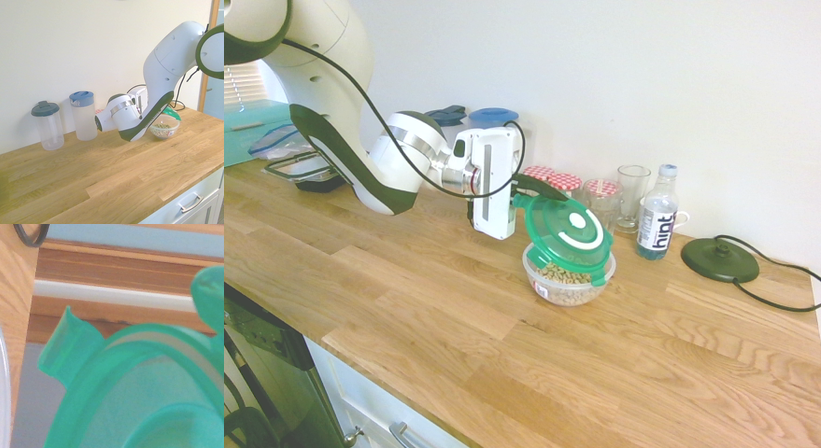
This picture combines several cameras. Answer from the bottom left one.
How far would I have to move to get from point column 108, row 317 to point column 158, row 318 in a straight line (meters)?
0.18 meters

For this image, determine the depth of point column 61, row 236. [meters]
1.64 meters

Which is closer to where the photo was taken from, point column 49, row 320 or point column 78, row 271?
point column 78, row 271

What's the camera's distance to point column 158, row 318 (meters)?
1.94 meters

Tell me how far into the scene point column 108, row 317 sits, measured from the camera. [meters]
1.96 meters

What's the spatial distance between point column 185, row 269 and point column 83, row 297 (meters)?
0.40 meters

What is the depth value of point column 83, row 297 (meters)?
1.93 meters

